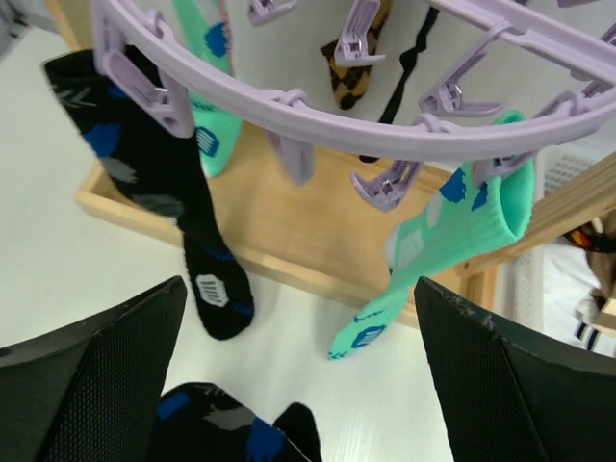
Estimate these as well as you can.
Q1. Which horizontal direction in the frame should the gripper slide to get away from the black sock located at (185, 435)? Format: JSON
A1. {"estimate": "right"}

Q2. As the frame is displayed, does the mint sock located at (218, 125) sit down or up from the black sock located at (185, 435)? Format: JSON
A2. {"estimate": "up"}

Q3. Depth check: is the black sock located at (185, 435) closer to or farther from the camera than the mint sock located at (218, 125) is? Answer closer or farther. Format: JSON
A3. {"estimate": "closer"}

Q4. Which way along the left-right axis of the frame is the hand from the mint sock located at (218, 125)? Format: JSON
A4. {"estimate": "right"}

